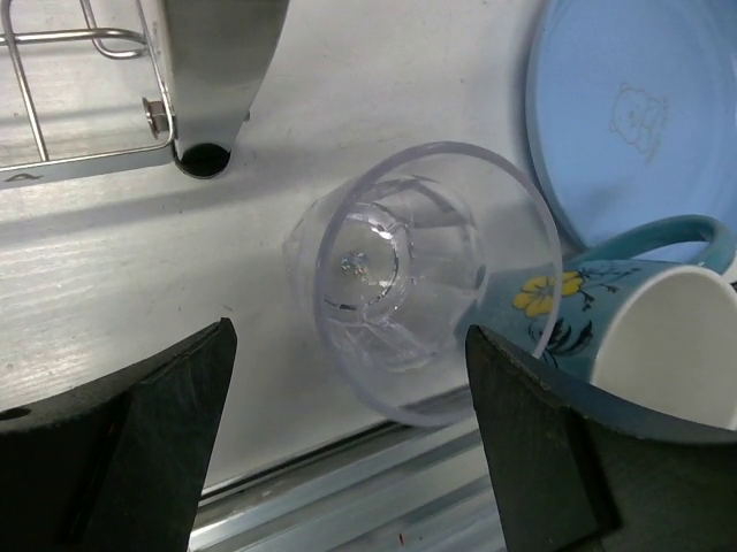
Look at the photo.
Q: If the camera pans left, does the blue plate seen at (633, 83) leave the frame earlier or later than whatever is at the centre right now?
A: earlier
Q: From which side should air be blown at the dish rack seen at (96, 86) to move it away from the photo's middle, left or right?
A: right
